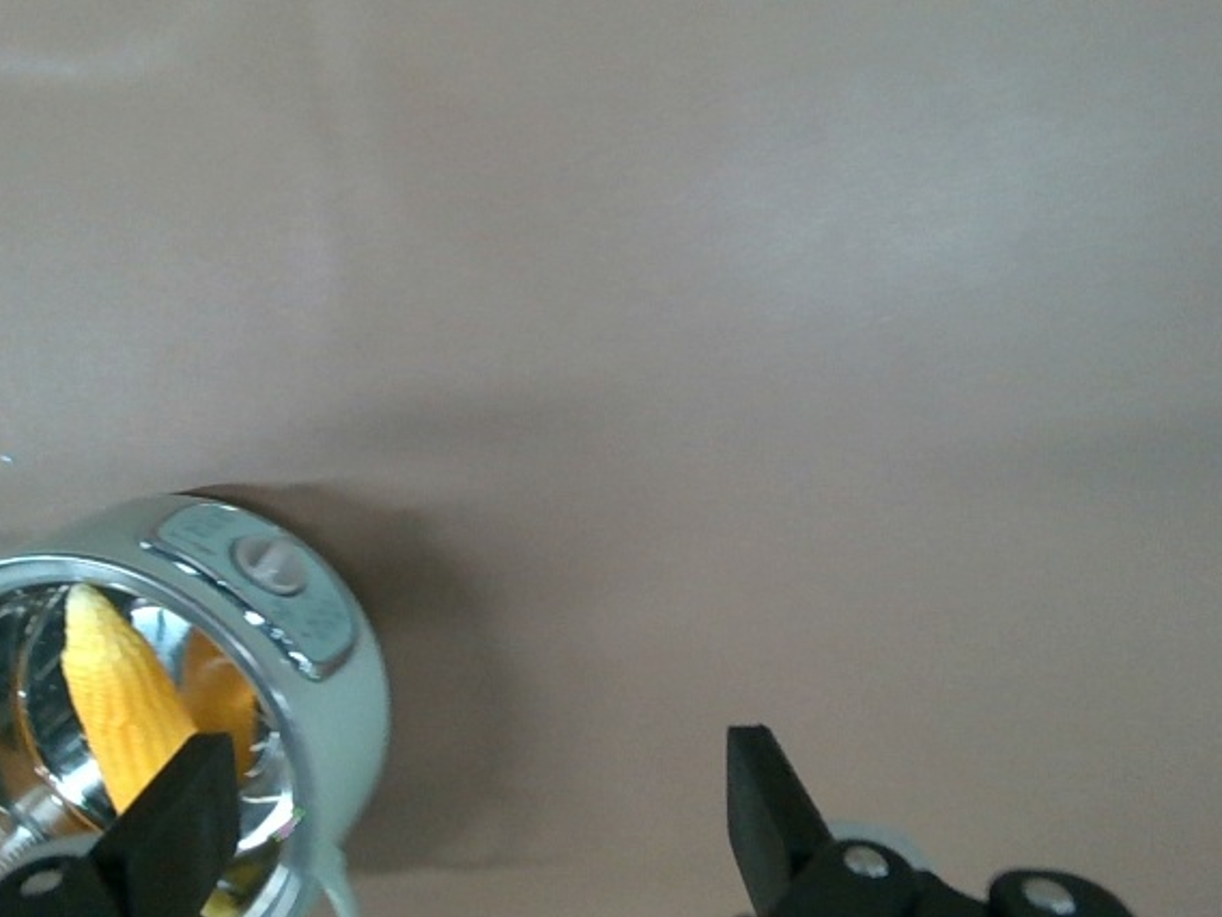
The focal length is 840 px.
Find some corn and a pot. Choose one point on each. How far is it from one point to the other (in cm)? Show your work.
Corn: pixel (130, 707), depth ≈ 39.6 cm
Pot: pixel (330, 715), depth ≈ 41.3 cm
Offset in the image plane ≈ 9.2 cm
Depth offset = 41.3 − 39.6 = 1.7 cm
Total distance = √(offset in the image plane² + depth offset²) = √(9.2² + 1.7²) = 9.4 cm
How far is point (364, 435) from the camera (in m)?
0.492
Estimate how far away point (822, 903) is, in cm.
9.7
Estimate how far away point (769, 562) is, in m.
0.475
